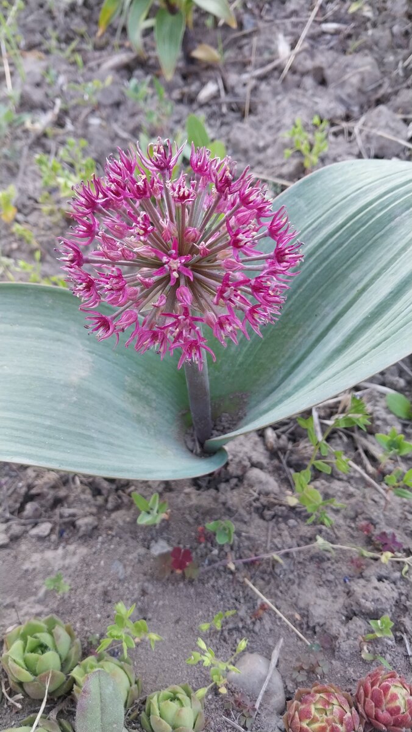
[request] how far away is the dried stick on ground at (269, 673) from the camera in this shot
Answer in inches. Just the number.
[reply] 10.2
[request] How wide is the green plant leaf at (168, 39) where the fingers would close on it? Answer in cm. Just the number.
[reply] 1.8
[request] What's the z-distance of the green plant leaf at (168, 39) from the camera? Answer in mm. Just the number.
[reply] 483
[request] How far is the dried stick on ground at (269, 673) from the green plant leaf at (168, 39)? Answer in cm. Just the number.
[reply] 39.7
